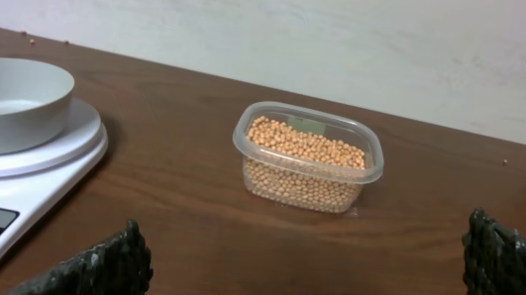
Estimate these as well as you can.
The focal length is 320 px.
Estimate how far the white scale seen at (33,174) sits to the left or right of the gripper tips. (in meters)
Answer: Around 0.239 m left.
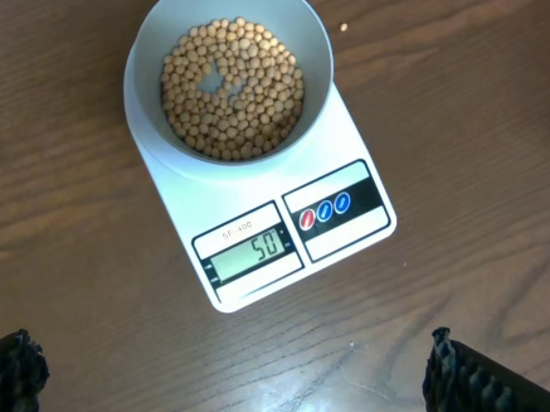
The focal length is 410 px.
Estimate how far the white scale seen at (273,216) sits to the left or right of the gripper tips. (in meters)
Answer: Around 0.026 m right.
